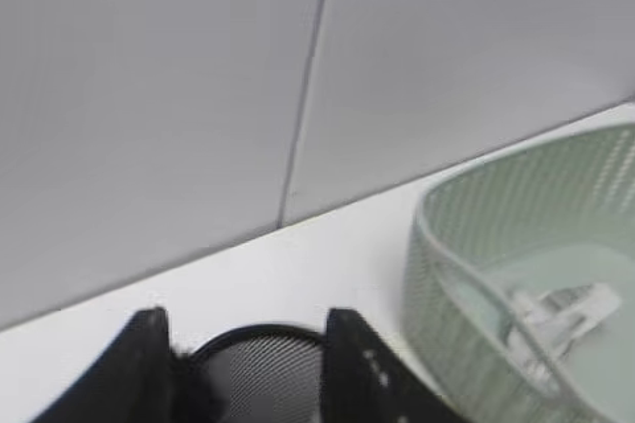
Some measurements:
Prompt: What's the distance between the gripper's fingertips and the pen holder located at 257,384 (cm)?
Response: 12.2

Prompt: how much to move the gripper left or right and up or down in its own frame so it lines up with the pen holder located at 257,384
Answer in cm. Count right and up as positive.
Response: 0.6, -7.7

